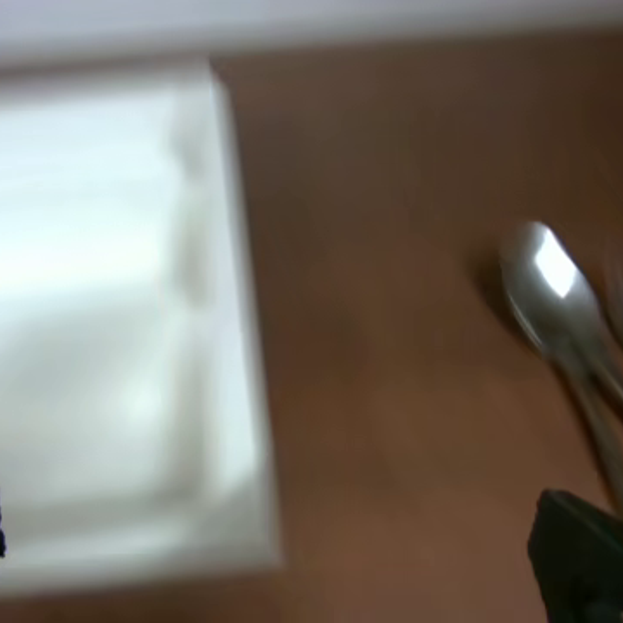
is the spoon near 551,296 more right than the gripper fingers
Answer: yes
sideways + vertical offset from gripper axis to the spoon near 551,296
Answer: 14.5 centimeters right and 3.9 centimeters down
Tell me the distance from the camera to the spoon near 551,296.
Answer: 28.0 centimeters
